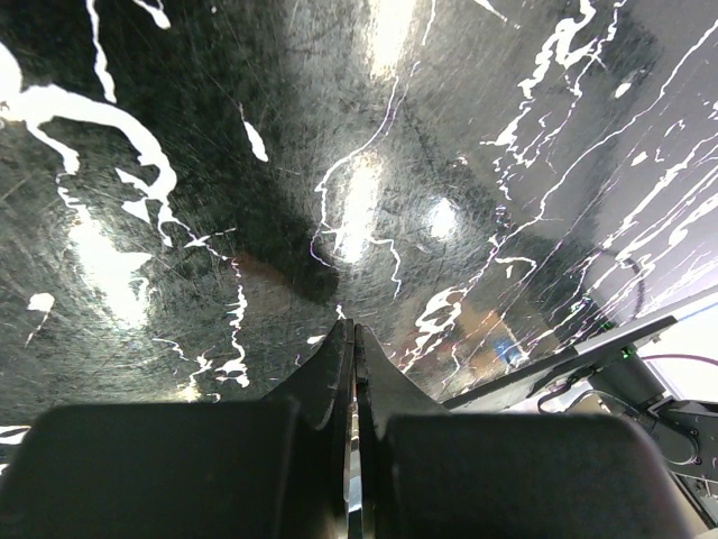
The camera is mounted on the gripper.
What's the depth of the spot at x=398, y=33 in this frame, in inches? Maybe 3.1 in.
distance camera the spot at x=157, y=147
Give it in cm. 7.7 cm.
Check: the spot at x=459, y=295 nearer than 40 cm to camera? Yes
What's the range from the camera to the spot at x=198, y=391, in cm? It's 16.1 cm away.
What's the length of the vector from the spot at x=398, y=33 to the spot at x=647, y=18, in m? About 0.067 m, straight-line.
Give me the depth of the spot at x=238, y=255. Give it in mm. Looks like 110 mm.
